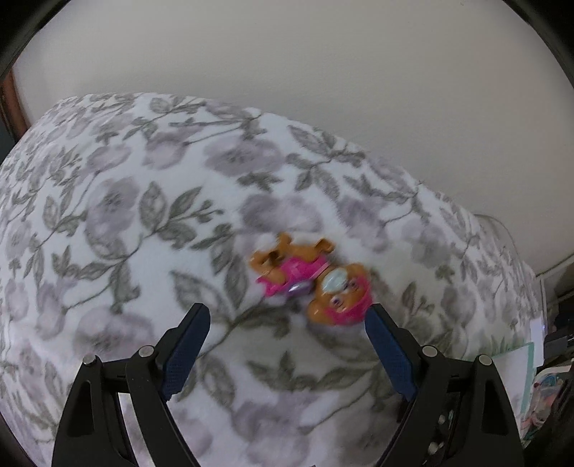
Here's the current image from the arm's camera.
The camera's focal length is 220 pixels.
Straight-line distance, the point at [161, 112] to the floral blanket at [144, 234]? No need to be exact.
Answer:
roughly 19 centimetres
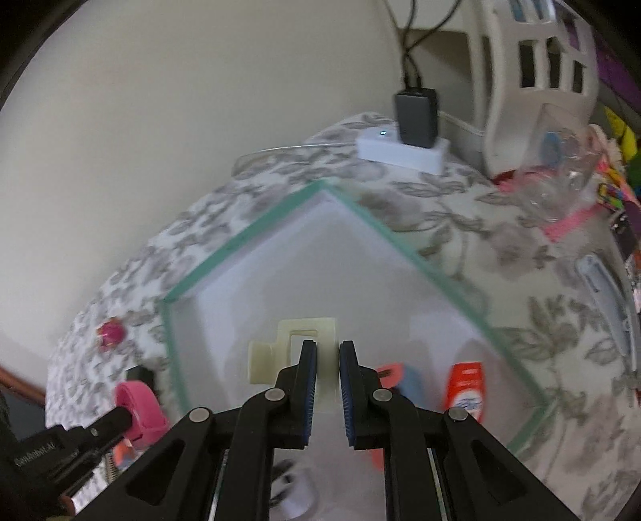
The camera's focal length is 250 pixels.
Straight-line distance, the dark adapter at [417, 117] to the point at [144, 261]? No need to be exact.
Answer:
roughly 48 centimetres
